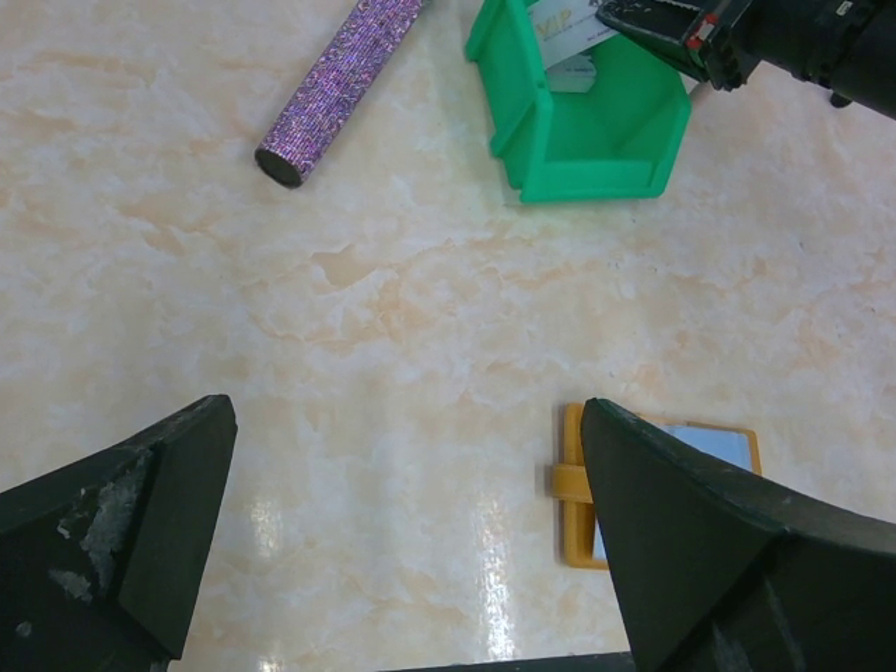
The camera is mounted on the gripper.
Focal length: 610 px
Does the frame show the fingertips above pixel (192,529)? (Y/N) Y
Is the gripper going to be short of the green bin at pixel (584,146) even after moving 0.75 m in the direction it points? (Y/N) N
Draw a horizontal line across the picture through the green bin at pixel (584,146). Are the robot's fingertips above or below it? below
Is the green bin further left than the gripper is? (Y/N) N
